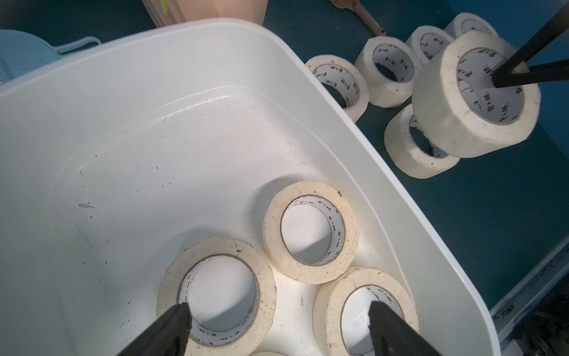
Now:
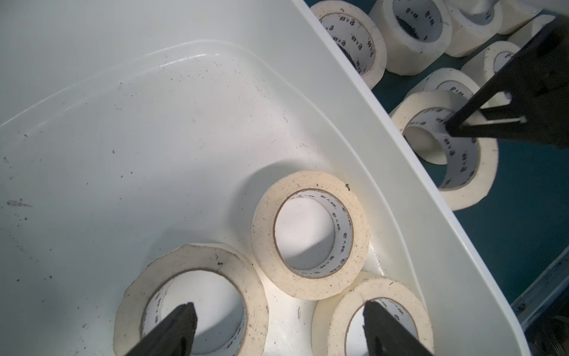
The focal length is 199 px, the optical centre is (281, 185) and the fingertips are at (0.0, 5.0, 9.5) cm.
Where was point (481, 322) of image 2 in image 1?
[457, 309]
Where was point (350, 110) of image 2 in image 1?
[338, 133]
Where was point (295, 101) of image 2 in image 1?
[297, 128]
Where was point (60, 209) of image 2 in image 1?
[116, 209]
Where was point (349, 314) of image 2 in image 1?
[344, 297]
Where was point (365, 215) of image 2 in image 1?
[354, 216]
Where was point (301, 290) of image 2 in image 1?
[303, 275]
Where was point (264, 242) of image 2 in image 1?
[273, 235]
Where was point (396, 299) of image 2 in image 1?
[383, 286]
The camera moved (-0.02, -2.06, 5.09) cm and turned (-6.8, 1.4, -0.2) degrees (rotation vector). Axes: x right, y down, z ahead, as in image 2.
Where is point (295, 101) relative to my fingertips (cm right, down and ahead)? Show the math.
Same point in image 1: (297, 128)
Lens distortion: small
Corrected for the turn = (297, 128) rotated by (6.8, -1.4, 0.2) degrees = (293, 102)
Parallax in x = 293 - 295 = -2 px, too small to triangulate
Depth by eye ~ 21.6 cm
Right of the camera ~ 1.5 cm
Down from the camera ~ -8.6 cm
Offset = (right, down, depth) - fingertips = (1.5, -8.6, 21.6) - (0.0, 5.0, 9.5) = (1.5, -13.6, 12.1) cm
Between the fingers? no
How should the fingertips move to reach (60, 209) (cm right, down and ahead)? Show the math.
Same point in image 1: (116, 209)
Lens distortion: small
Corrected for the turn = (116, 209) rotated by (6.8, -1.4, 0.2) degrees = (109, 185)
Parallax in x = 109 - 60 = 49 px
Pixels from centre = 109 - 281 = -172 px
Depth = (focal length * move right - pixels from centre * move ahead) / parallax = (199 * (-0.02) - (-172) * 5.09) / 49 = (-3.98 - (-875.48)) / 49 = 871.5 / 49 = 17.8 cm
Right of the camera ~ -19.9 cm
Down from the camera ~ 1.9 cm
Offset = (right, down, depth) - fingertips = (-19.9, 1.9, 17.8) - (0.0, 5.0, 9.5) = (-19.9, -3.1, 8.3) cm
Between the fingers? no
